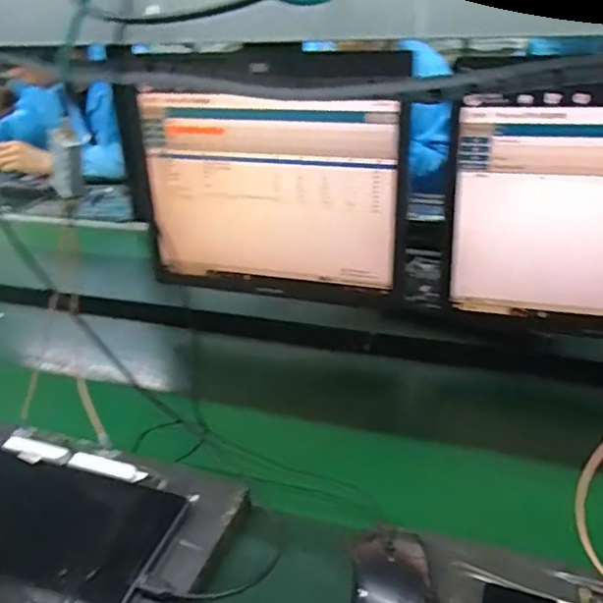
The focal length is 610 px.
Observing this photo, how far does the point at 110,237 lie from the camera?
1341 mm

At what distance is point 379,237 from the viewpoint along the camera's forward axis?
2.471 ft

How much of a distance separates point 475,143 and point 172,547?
1.630 feet

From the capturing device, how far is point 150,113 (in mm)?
772

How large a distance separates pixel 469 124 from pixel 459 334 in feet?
1.084

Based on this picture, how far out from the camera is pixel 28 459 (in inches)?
23.00

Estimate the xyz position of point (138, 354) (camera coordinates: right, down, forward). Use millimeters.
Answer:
(-249, 81, 934)

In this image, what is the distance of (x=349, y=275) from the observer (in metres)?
0.786

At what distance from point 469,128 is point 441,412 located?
17.29 inches

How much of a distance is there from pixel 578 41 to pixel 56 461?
550 mm

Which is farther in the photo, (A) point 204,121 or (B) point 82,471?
(A) point 204,121

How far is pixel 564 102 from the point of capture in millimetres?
605

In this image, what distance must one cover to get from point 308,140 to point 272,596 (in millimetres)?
503

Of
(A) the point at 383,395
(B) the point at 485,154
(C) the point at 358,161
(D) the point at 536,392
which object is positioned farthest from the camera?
(A) the point at 383,395

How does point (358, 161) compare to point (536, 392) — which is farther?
point (536, 392)

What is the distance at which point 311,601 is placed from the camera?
469mm

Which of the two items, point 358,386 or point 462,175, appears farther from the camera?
point 358,386

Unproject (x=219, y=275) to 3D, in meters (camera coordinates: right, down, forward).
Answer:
(-0.119, -0.038, 0.881)

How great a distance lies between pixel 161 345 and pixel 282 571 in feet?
1.750

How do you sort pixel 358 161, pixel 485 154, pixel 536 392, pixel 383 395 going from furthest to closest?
pixel 383 395
pixel 536 392
pixel 358 161
pixel 485 154

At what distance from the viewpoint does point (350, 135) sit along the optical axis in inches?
28.43

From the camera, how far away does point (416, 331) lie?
2.915 ft

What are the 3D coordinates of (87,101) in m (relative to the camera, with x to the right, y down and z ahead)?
(-0.574, -0.537, 1.636)
